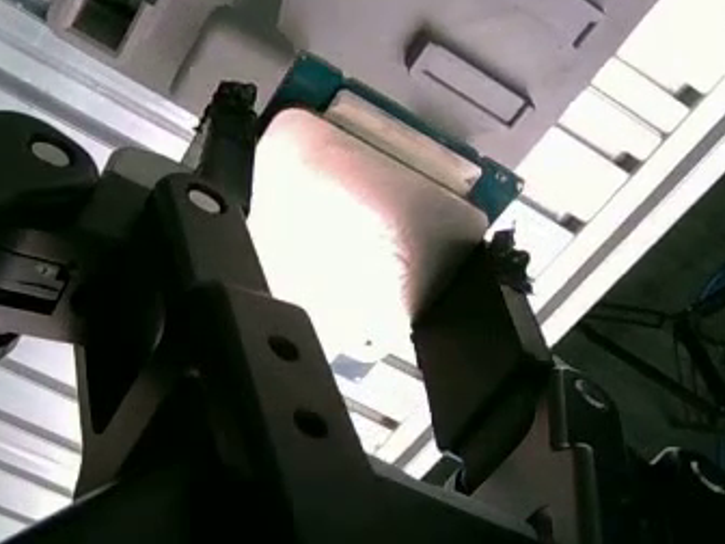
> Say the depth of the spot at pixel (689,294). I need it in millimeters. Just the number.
1497
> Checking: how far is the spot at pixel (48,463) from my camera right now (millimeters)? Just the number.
517
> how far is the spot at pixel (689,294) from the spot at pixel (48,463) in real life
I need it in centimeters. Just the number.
123.4
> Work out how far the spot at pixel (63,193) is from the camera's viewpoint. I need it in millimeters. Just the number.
99
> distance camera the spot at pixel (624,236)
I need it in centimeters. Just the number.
44.2
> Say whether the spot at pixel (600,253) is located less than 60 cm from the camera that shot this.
yes
